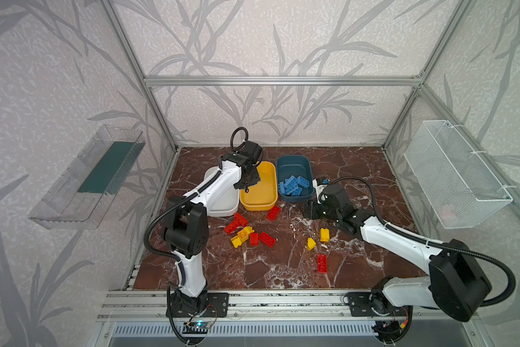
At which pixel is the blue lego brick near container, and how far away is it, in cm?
(300, 180), 101.6 cm
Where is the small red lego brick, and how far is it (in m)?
(254, 238), 0.876 m
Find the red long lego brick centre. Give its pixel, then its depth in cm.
(264, 237), 88.9 cm
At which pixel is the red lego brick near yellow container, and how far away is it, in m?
(275, 210), 0.961 m
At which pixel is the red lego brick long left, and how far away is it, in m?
(230, 228), 0.903 m
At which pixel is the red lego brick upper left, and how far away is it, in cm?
(239, 221), 91.9 cm
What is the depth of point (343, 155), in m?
1.196
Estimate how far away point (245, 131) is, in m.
0.779
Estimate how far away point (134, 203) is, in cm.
93.1
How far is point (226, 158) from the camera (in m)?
0.651
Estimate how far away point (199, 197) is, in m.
0.520
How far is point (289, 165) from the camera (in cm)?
113.3
